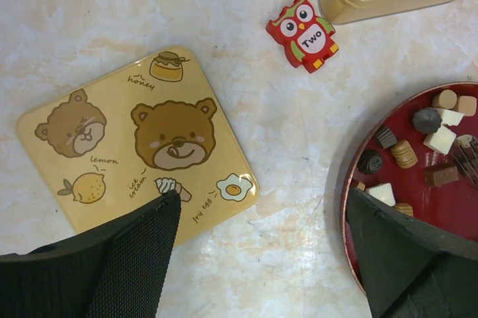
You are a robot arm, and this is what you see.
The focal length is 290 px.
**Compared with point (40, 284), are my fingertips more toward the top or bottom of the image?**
Top

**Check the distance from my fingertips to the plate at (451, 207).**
32.1 cm

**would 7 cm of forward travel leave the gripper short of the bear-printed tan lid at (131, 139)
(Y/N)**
Y

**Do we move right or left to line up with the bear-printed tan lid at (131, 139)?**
Left

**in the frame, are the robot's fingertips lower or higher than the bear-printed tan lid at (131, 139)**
Lower

